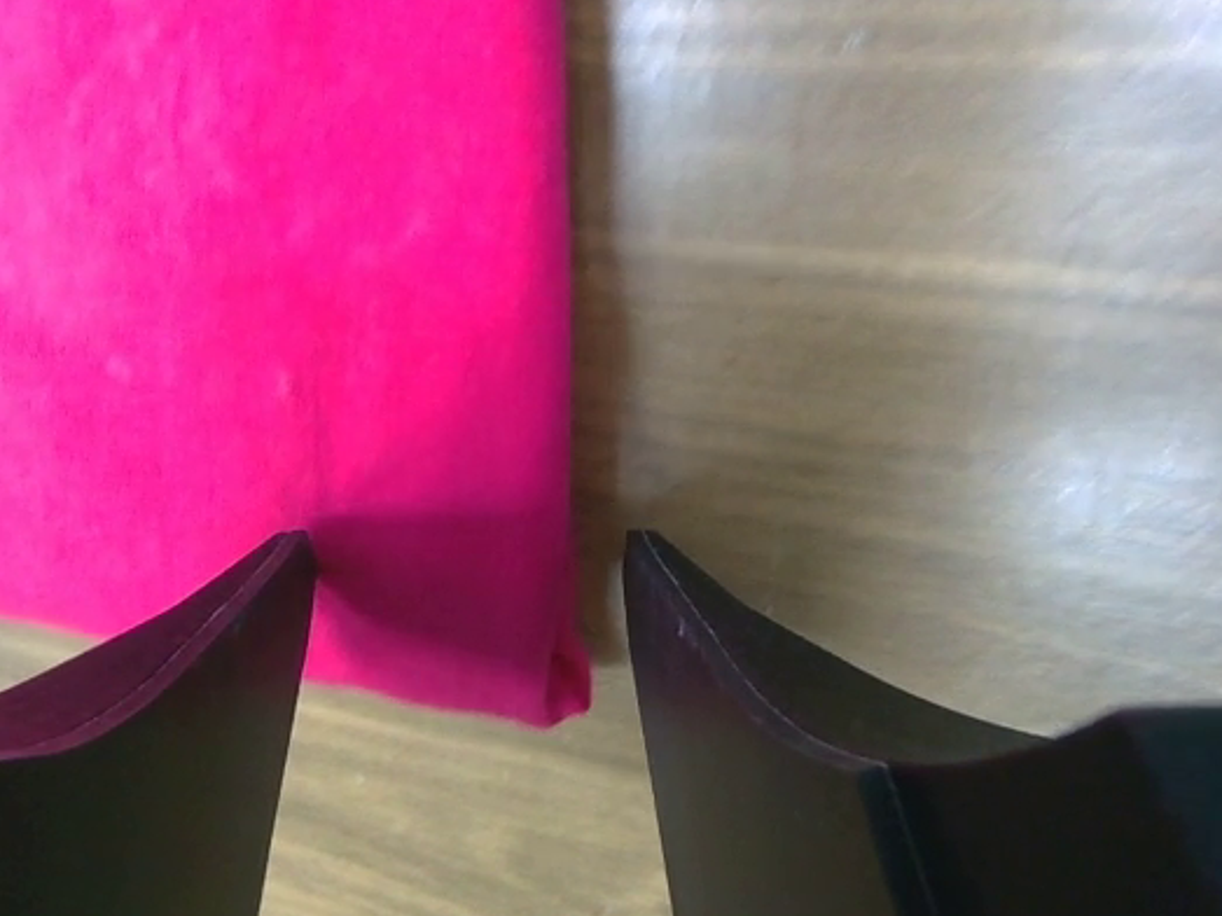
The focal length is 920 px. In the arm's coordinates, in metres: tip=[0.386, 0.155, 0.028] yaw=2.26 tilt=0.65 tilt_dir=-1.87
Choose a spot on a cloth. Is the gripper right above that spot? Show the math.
Cloth: at (160, 251)
Going straight down, the gripper lands at: (464, 553)
Error right in the image ~ -0.051 m
Error up in the image ~ 0.047 m
Image right, in the arm's axes = (cos(yaw), sin(yaw)) = (cos(2.26), sin(2.26)) = (-0.636, 0.772)
Image up, in the arm's axes = (-sin(yaw), cos(yaw)) = (-0.772, -0.636)
Move = error right * image right + error up * image up = -0.051 * (-0.636, 0.772) + 0.047 * (-0.772, -0.636) = (-0.004, -0.069) m
Target = tip + move = (0.386, 0.155) + (-0.004, -0.069) = (0.382, 0.086) m
Distance to move = sqrt((-0.004)**2 + (-0.069)**2) = 0.069 m
Lined up (within 0.02 m)? 0.069 >= 0.02, so no
